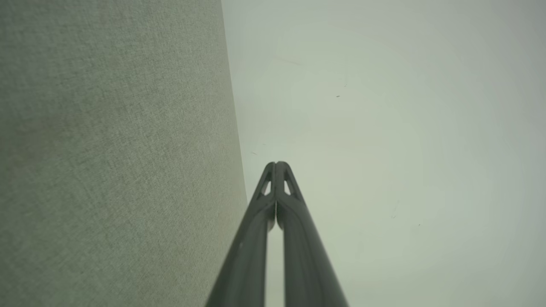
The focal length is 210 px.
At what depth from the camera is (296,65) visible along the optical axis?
532 millimetres

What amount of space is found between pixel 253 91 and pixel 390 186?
48.1 centimetres

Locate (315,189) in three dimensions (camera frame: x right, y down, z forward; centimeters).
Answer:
(12.7, 7.9, 64.7)

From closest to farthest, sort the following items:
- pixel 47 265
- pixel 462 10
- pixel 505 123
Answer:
pixel 47 265 < pixel 462 10 < pixel 505 123

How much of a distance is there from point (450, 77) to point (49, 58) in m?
0.656

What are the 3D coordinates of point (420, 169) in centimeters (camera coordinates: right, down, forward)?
(41.1, 1.3, 57.1)

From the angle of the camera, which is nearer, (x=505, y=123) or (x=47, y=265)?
(x=47, y=265)

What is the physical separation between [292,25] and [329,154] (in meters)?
0.348

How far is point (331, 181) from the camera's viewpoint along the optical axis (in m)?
0.618

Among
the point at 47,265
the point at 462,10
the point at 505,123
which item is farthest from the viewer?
the point at 505,123

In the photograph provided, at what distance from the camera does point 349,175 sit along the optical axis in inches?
24.24

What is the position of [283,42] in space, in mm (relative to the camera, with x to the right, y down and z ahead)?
(22, -305, 510)

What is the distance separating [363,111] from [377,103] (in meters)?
0.040

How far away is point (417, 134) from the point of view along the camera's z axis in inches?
21.37

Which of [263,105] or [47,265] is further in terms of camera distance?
[263,105]

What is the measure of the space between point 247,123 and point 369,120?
340 millimetres

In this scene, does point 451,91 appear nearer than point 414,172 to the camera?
Yes

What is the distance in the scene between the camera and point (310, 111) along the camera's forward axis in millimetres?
573

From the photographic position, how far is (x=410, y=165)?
573mm

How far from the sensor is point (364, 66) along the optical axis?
19.66 inches

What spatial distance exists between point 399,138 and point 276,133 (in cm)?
33.8

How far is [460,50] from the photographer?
1.413 feet

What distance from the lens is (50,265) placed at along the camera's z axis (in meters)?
0.114
